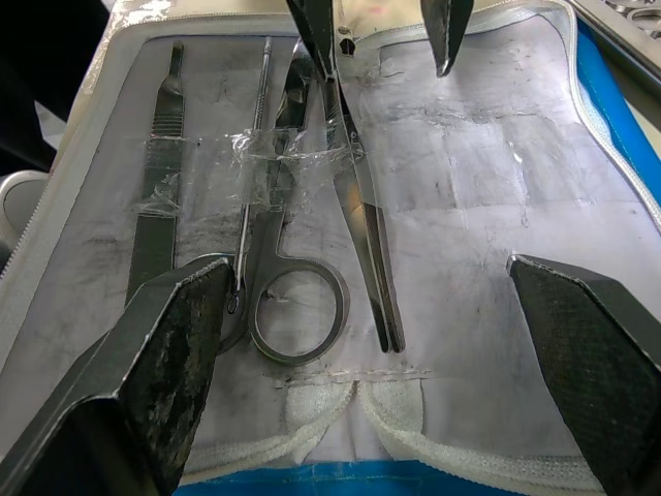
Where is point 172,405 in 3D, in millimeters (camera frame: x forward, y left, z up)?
(66, 26, -27)

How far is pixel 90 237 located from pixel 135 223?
13 mm

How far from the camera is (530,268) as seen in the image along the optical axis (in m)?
0.09

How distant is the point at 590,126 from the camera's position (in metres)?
0.13

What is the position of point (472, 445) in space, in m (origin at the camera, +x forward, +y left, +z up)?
(0.083, -0.029, -0.042)

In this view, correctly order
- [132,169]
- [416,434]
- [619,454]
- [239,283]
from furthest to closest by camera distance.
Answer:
[132,169], [239,283], [416,434], [619,454]

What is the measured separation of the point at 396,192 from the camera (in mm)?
124

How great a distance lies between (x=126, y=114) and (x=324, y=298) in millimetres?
99

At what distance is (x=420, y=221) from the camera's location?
11.8 cm

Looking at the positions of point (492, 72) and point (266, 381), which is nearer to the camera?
point (266, 381)

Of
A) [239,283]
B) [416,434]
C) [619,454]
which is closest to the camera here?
[619,454]

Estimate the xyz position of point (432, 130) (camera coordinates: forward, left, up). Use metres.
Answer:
(0.139, -0.035, 0.039)

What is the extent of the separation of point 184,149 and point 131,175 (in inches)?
0.73

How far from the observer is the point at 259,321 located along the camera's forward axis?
0.338 ft

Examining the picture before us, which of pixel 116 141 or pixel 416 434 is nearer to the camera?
pixel 416 434

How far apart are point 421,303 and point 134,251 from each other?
78 mm

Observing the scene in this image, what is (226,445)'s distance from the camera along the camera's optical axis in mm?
86

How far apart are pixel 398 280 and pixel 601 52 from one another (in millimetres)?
132

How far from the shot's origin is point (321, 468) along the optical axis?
0.271ft

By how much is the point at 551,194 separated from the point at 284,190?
8.0 cm

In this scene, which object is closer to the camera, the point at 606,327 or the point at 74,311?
the point at 606,327

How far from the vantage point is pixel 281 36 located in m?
0.16

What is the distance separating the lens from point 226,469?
0.08 meters
